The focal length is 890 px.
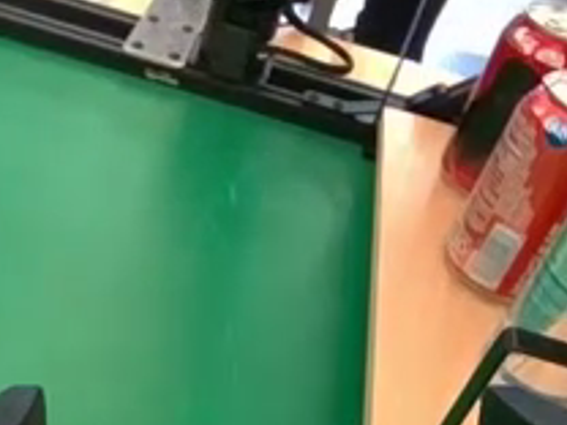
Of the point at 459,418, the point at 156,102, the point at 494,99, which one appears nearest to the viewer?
the point at 459,418

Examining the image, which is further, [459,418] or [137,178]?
[137,178]

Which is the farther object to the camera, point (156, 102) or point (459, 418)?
point (156, 102)

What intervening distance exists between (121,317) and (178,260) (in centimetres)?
6.8

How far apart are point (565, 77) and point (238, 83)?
0.961 ft

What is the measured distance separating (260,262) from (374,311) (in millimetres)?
105

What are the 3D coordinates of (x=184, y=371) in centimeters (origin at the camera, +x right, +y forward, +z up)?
(-5.5, 47.8, -8.8)

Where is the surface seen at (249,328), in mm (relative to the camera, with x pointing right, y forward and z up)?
(-21, 522, -69)

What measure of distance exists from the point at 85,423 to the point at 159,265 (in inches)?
5.34

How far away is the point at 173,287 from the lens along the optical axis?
0.53 meters

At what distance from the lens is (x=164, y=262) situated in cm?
54.7

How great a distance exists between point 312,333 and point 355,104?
25.8 centimetres

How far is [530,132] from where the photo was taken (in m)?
0.48

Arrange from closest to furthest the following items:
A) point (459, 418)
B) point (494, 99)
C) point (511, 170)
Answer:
point (459, 418) < point (511, 170) < point (494, 99)

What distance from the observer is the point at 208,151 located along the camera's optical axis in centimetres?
66.5

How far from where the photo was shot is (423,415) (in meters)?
0.45

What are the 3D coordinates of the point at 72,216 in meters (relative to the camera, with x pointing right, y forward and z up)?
(-0.136, 0.554, -0.003)

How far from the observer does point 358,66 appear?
792 mm

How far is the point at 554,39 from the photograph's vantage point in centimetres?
54.9

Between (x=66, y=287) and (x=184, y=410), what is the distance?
0.11 meters

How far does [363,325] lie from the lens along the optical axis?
1.822 ft

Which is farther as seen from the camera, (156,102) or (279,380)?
(156,102)

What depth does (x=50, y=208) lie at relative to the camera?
0.56 m
